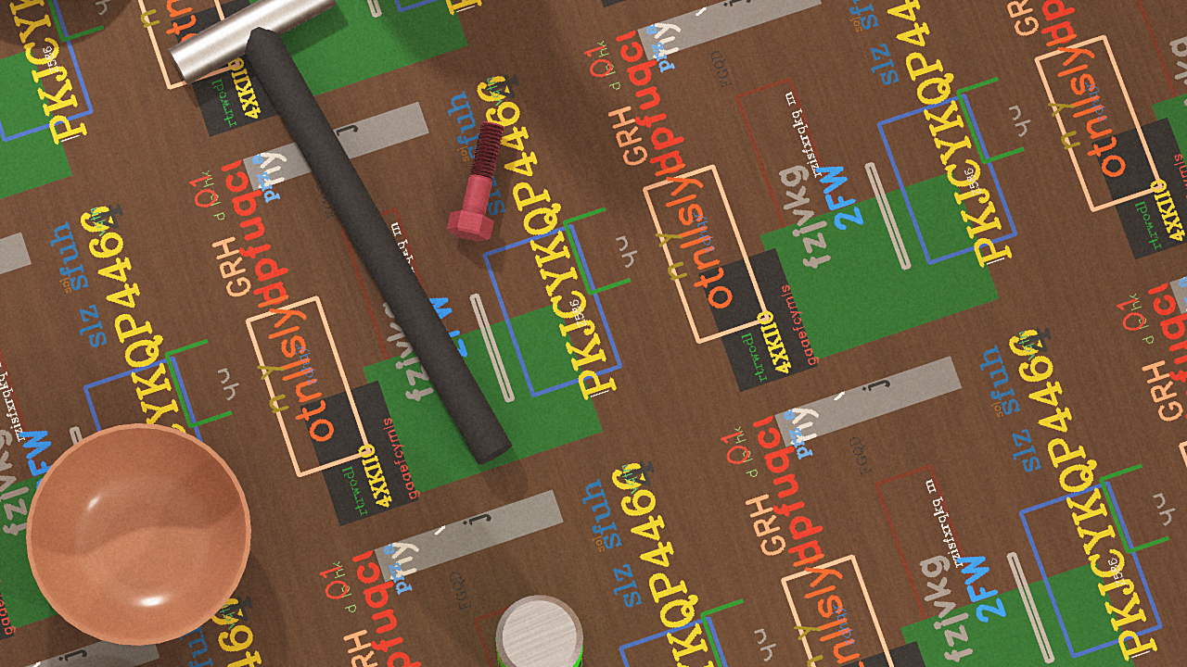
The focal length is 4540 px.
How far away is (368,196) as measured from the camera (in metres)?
2.928

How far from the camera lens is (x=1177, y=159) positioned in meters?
2.957

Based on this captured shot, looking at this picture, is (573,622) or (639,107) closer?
(573,622)

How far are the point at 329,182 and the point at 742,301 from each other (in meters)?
0.277

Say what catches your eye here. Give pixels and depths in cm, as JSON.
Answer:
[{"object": "hammer", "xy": [346, 199], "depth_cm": 292.1}, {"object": "bowl", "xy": [138, 534], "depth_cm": 289.8}]

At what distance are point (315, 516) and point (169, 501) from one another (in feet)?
0.308

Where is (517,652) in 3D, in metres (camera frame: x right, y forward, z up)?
(-0.046, 2.754, -0.194)

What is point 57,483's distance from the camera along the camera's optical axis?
2871 millimetres

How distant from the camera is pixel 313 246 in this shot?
9.648ft

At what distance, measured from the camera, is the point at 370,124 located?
2.957 meters

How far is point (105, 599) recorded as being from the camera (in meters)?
2.884

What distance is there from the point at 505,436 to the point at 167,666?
0.260 meters

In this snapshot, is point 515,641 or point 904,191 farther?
point 904,191

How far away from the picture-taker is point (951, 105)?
2963 millimetres

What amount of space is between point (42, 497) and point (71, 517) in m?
0.037

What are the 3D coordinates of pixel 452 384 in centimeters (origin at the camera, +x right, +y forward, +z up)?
(-9.0, 289.8, -3.3)

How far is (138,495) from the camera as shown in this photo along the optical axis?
114.27 inches
